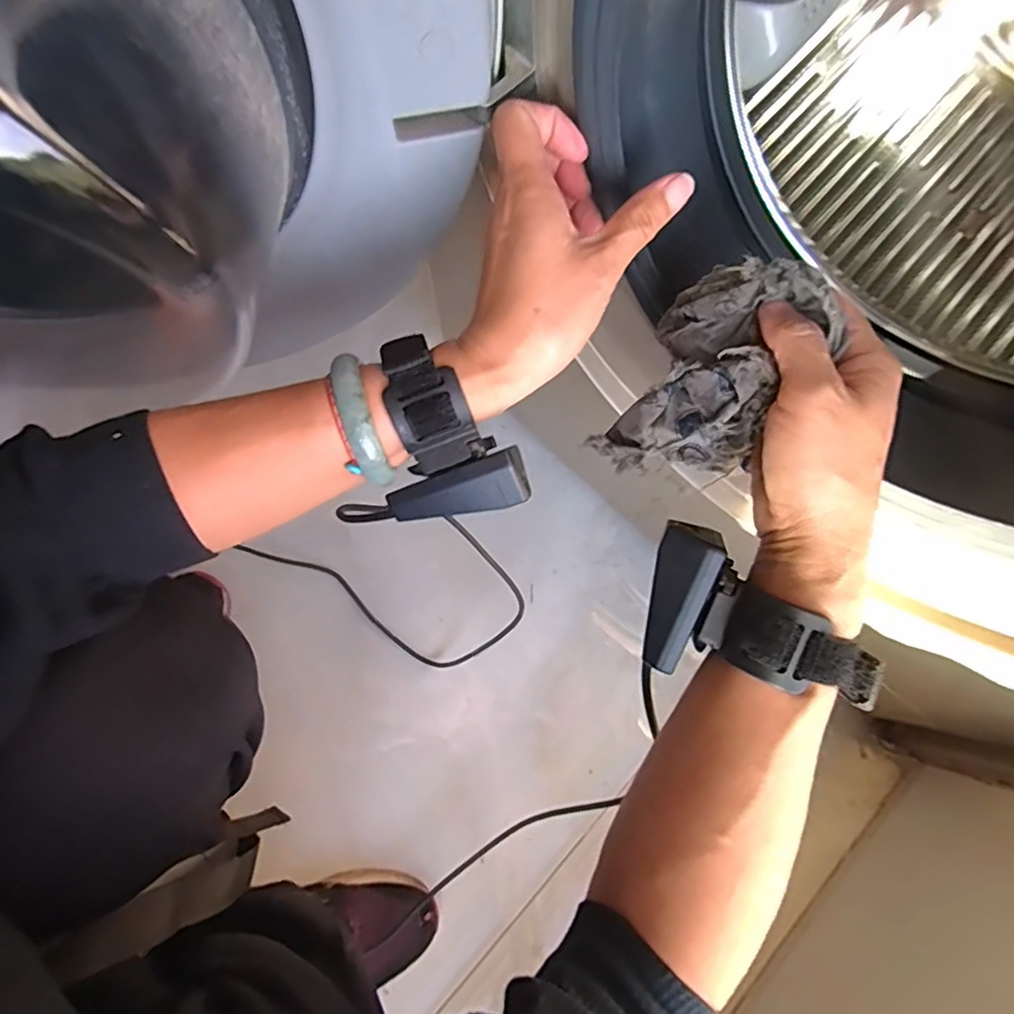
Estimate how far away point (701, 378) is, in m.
0.250
